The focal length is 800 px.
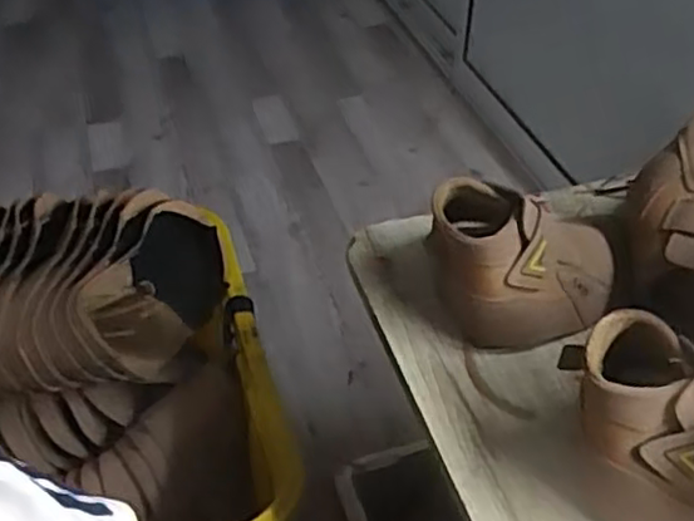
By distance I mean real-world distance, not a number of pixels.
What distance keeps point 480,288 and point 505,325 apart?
5.2cm

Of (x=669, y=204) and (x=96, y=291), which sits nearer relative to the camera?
(x=669, y=204)

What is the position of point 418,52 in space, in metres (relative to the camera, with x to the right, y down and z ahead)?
(0.233, -0.678, 2.582)

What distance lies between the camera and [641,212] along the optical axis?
70.8cm

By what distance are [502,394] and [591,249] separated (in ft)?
0.549

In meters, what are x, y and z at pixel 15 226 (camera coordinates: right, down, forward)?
(-0.379, -0.039, 0.928)

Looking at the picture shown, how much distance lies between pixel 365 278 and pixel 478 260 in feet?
0.501

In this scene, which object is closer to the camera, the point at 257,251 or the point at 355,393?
the point at 355,393

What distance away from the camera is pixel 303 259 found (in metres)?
1.788

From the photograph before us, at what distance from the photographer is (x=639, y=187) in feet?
2.376

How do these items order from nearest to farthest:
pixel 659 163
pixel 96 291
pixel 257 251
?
1. pixel 659 163
2. pixel 96 291
3. pixel 257 251

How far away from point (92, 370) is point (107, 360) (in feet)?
0.097

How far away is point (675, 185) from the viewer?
69.7cm

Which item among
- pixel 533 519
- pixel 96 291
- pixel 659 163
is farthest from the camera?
pixel 96 291

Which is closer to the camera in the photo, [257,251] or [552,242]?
[552,242]

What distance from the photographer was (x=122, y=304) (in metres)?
0.936

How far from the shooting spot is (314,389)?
148.1cm

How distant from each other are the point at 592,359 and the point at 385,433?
2.705 ft

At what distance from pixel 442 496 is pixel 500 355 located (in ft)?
0.932

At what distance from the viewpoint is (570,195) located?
33.92 inches

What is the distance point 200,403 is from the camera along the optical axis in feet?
3.151

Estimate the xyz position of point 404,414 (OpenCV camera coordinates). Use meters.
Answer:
(0.100, 0.267, 1.374)

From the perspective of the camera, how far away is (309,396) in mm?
1464
